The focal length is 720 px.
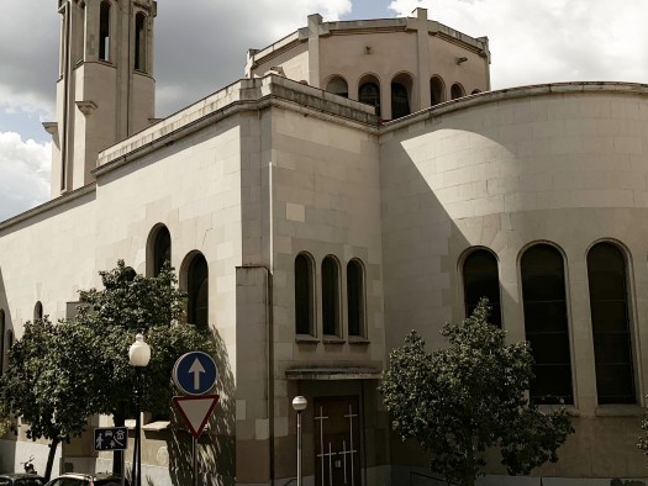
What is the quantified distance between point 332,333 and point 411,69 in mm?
12903

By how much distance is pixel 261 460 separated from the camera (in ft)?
65.0

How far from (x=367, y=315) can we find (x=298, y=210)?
432cm

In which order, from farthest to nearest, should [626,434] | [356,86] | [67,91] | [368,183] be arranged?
[67,91]
[356,86]
[368,183]
[626,434]

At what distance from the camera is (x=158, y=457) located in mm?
22551

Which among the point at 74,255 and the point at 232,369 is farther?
the point at 74,255

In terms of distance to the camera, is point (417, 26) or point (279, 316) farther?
point (417, 26)

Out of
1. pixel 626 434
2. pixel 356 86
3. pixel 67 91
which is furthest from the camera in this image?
pixel 67 91

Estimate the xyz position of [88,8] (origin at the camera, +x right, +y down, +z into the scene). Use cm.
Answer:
(-1287, -1282, 3880)

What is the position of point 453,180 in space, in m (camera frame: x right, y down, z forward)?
(4.05, -1.95, 22.61)

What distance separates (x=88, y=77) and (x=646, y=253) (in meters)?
29.0

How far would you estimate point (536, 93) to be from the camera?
21.8 meters

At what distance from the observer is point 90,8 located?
3887cm

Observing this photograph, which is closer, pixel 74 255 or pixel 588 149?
pixel 588 149

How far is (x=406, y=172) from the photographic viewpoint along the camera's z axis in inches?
943

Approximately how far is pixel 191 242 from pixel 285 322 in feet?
14.7

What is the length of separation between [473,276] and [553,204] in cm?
321

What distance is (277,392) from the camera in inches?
801

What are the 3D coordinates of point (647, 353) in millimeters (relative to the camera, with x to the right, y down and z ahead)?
(9148, 3132, 20575)

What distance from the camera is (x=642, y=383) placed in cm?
2035

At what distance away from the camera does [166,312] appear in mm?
21515

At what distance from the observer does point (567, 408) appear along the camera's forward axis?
20.3 meters

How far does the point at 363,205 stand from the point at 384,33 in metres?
9.84
